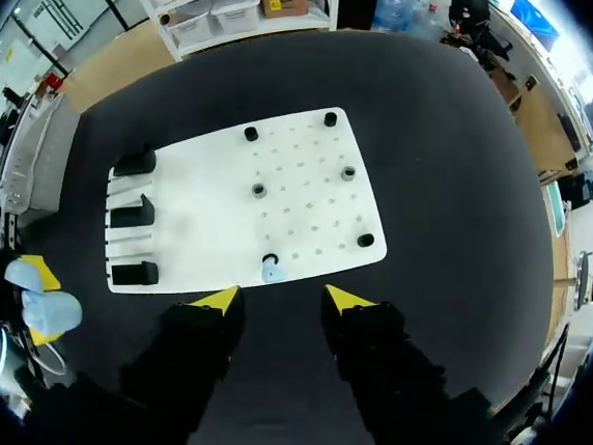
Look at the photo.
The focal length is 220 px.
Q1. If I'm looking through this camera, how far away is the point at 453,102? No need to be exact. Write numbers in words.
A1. Twenty-one centimetres

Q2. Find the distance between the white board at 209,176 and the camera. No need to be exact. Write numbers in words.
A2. Twenty centimetres

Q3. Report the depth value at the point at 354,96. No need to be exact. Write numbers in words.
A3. Twenty-one centimetres

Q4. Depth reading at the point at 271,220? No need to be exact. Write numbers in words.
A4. Nineteen centimetres

